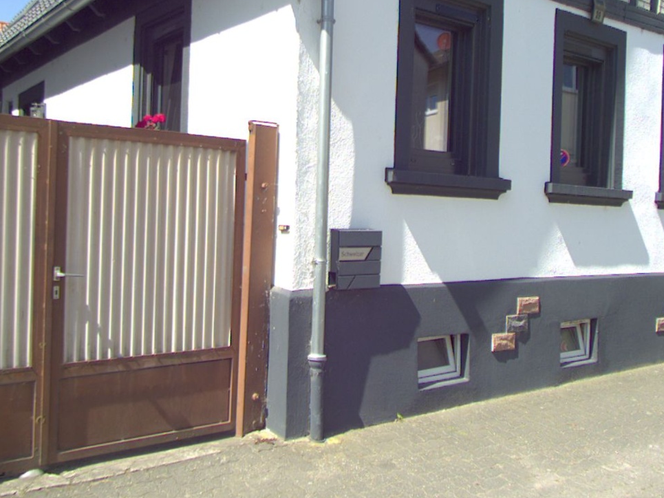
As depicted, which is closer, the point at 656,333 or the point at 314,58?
the point at 314,58

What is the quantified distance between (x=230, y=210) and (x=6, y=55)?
20.7 ft

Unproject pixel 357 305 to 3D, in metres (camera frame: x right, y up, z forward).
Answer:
(0.16, -0.36, 4.57)

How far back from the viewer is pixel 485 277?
5454mm

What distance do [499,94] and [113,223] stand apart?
320 cm

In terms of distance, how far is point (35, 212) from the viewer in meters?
3.48

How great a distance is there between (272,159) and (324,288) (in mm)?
851

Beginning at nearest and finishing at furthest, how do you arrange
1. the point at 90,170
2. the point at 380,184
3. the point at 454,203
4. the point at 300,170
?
the point at 90,170, the point at 300,170, the point at 380,184, the point at 454,203

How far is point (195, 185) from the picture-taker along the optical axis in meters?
4.10

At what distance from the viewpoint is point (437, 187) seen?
507 centimetres

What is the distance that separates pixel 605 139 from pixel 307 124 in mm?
3523

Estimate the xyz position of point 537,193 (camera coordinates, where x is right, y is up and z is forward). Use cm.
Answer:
(169, 45, 585)

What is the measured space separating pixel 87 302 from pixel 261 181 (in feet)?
4.23

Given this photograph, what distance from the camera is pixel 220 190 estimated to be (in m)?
4.21

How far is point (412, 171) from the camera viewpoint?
4818 mm

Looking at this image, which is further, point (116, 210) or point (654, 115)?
point (654, 115)

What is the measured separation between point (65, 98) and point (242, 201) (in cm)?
452

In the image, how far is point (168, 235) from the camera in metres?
4.01

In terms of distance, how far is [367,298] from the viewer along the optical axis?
461 centimetres

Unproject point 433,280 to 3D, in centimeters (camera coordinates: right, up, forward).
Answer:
(73, -22, 507)

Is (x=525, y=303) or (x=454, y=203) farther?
(x=525, y=303)

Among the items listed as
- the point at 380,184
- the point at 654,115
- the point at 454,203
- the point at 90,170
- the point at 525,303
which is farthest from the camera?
the point at 654,115

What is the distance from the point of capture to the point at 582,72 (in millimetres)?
6706
